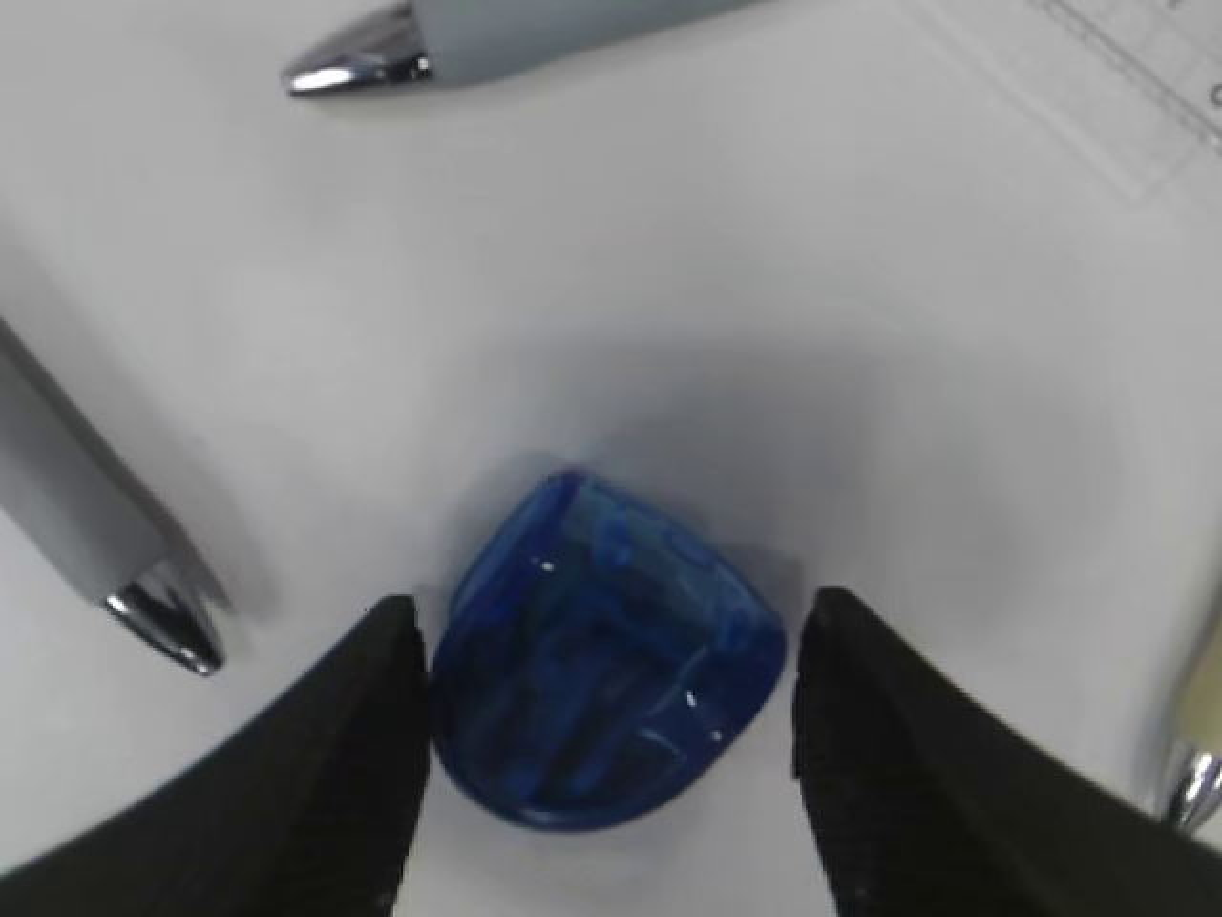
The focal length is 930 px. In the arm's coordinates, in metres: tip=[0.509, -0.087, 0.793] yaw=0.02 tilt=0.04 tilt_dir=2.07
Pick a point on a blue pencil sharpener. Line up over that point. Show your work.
Blue pencil sharpener: pixel (602, 660)
Spot straight below the gripper: (606, 618)
Gap right in the picture ≈ 0.000 m
Gap up in the picture ≈ 0.002 m
Picture right, in the arm's axes = (cos(yaw), sin(yaw)) = (cos(0.02), sin(0.02)) = (1.000, 0.020)
Picture up, in the arm's axes = (-sin(yaw), cos(yaw)) = (-0.020, 1.000)
Move = gap right × picture right + gap up × picture up = 0.000 × (1.000, 0.020) + 0.002 × (-0.020, 1.000) = (0.000, 0.002) m
Target = tip + move = (0.509, -0.087) + (0.000, 0.002) = (0.509, -0.085) m
Length of the move = √(0.000² + 0.002²) = 0.002 m
Lined up before moving (within 0.02 m)? 0.002 < 0.02, so yes
